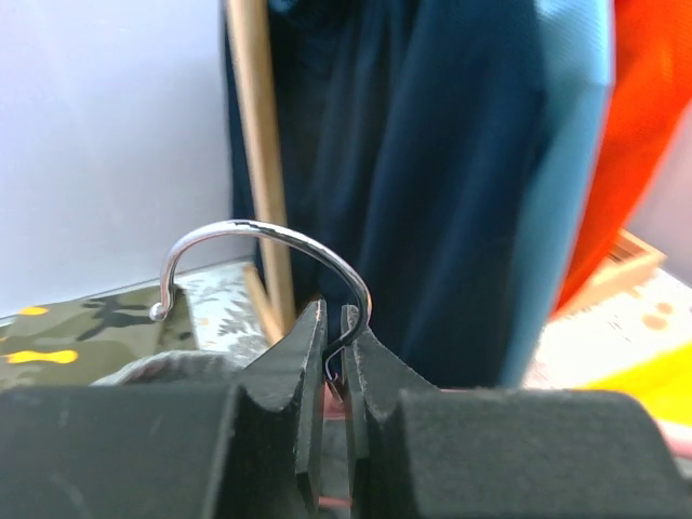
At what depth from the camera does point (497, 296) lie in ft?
0.875

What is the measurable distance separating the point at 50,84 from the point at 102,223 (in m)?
0.190

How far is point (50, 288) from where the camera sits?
0.630 m

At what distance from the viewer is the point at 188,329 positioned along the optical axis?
1.886 feet

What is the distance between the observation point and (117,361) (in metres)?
0.497

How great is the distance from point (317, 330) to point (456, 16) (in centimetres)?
16.4

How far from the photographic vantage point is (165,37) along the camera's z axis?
502 mm

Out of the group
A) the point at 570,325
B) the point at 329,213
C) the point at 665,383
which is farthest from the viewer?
the point at 570,325

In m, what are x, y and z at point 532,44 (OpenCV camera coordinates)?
(0.087, -0.098, 0.188)

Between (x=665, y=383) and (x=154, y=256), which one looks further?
(x=154, y=256)

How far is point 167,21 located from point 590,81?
0.477 meters

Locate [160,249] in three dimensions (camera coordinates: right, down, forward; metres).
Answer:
(-0.276, -0.022, 0.660)

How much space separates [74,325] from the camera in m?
0.541

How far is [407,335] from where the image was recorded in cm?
32.2

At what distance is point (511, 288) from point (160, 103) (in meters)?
0.484

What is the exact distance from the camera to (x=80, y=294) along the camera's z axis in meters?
0.654

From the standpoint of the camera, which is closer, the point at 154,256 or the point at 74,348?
the point at 74,348
